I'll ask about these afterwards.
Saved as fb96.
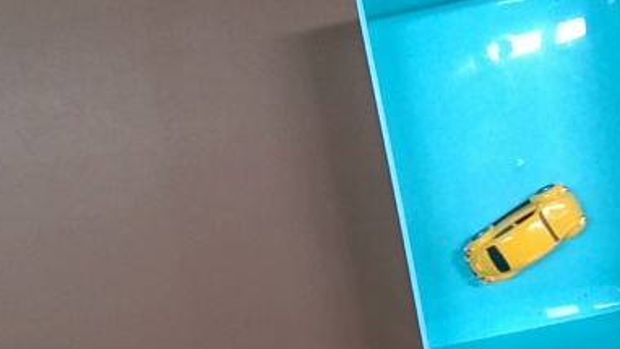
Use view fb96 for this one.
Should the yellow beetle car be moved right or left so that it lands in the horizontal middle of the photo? left
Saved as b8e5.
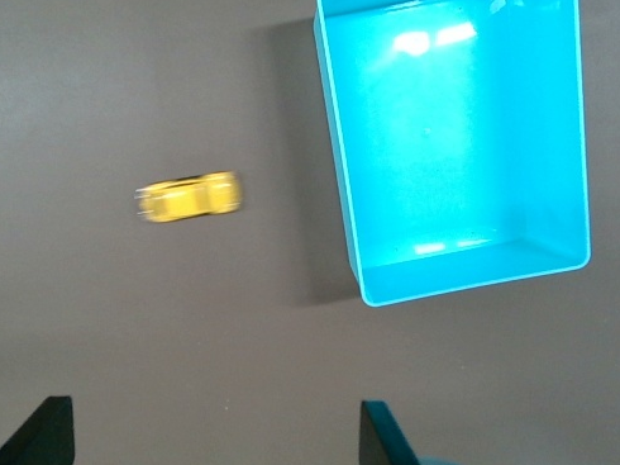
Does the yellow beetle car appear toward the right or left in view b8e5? left
